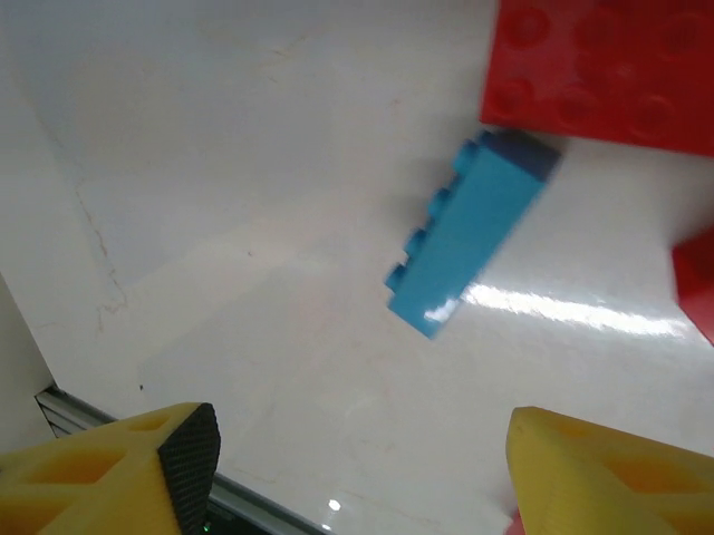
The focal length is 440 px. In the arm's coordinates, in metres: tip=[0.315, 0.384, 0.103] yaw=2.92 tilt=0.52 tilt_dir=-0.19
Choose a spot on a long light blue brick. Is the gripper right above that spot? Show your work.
Long light blue brick: pixel (469, 234)
Going straight down, the gripper lands at: (449, 303)
Offset right in the picture ≈ 0.003 m
Offset up in the picture ≈ 0.024 m
Picture right, in the arm's axes = (cos(yaw), sin(yaw)) = (cos(2.92), sin(2.92)) = (-0.976, 0.220)
Picture up, in the arm's axes = (-sin(yaw), cos(yaw)) = (-0.220, -0.976)
Move = offset right * picture right + offset up * picture up = 0.003 * (-0.976, 0.220) + 0.024 * (-0.220, -0.976) = (-0.008, -0.023) m
New position = tip + move = (0.315, 0.384) + (-0.008, -0.023) = (0.307, 0.361) m
Length of the move = sqrt((-0.008)^2 + (-0.023)^2) = 0.024 m
Lined up (within 0.02 m)? 0.024 >= 0.02, so no
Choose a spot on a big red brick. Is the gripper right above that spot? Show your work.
Big red brick: pixel (602, 67)
Going straight down, the gripper lands at: (449, 303)
Offset right in the picture ≈ 0.027 m
Offset up in the picture ≈ 0.069 m
Picture right, in the arm's axes = (cos(yaw), sin(yaw)) = (cos(2.92), sin(2.92)) = (-0.976, 0.220)
Picture up, in the arm's axes = (-sin(yaw), cos(yaw)) = (-0.220, -0.976)
Move = offset right * picture right + offset up * picture up = 0.027 * (-0.976, 0.220) + 0.069 * (-0.220, -0.976) = (-0.042, -0.061) m
New position = tip + move = (0.315, 0.384) + (-0.042, -0.061) = (0.273, 0.323) m
Length of the move = sqrt((-0.042)^2 + (-0.061)^2) = 0.074 m
Lined up (within 0.02 m)? 0.074 >= 0.02, so no
